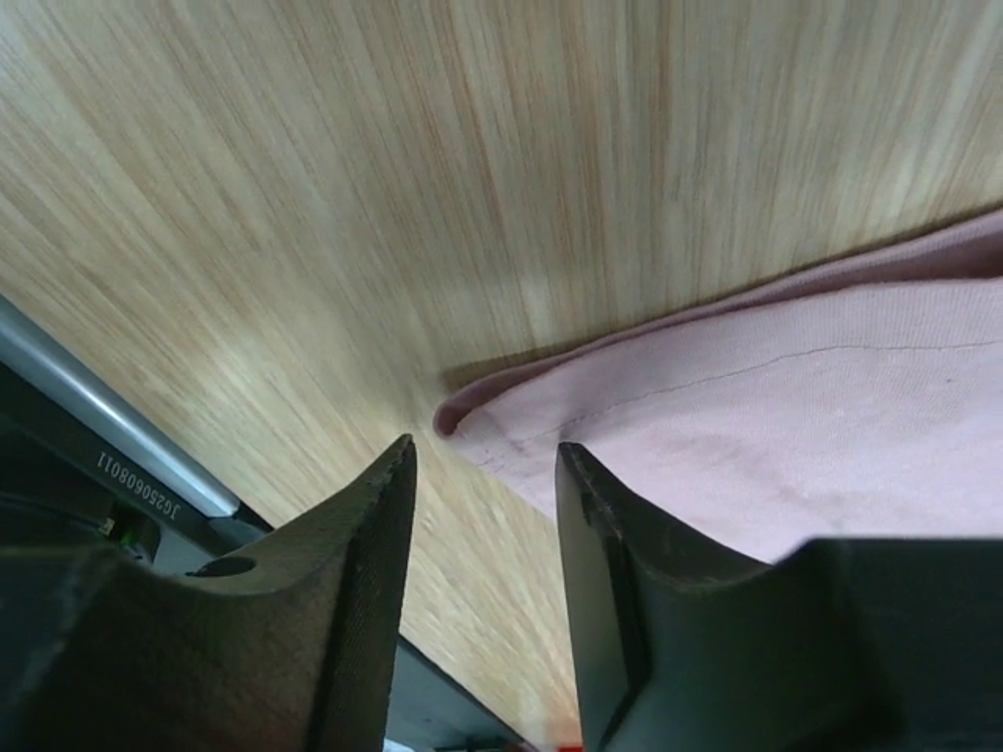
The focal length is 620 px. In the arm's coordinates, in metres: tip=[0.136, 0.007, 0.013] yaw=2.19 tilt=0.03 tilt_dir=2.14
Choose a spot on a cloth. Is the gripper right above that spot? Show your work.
Cloth: pixel (817, 403)
Where the gripper would land: (488, 444)
Error right in the image ≈ 0.075 m
Error up in the image ≈ 0.016 m
Image right, in the arm's axes = (cos(yaw), sin(yaw)) = (cos(2.19), sin(2.19)) = (-0.580, 0.814)
Image up, in the arm's axes = (-sin(yaw), cos(yaw)) = (-0.814, -0.580)
Move = error right × image right + error up × image up = 0.075 × (-0.580, 0.814) + 0.016 × (-0.814, -0.580) = (-0.057, 0.052) m
Target = tip + move = (0.136, 0.007) + (-0.057, 0.052) = (0.079, 0.059) m
Length of the move = √((-0.057)² + 0.052²) = 0.077 m
Lined up (within 0.02 m)? 0.077 ≥ 0.02, so no
